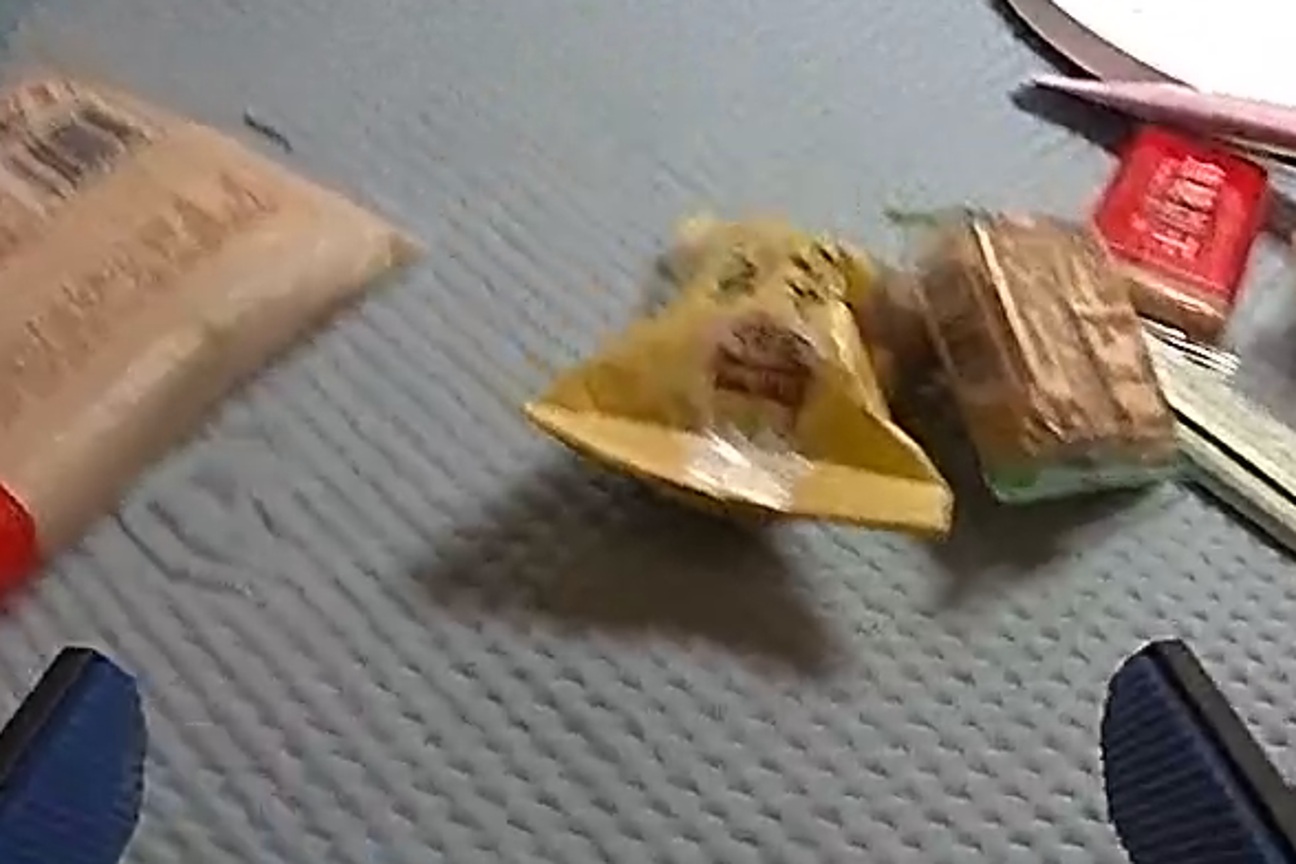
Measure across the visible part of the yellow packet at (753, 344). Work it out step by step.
True span ≈ 4.8 cm
Opposite edges: (734, 509), (768, 222)
Span in the image = sqrt((768 - 734)^2 + (509 - 222)^2) = 289 px
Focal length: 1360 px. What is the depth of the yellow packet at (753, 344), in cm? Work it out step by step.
Distance from the camera = focal length * true span / span in the image = 1360 * 4.8 / 289 = 22.6 cm
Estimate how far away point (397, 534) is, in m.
0.226
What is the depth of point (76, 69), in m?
0.305
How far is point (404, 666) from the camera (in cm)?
20.8
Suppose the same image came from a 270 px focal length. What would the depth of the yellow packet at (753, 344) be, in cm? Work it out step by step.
Distance from the camera = focal length * true span / span in the image = 270 * 4.8 / 289 = 4.5 cm
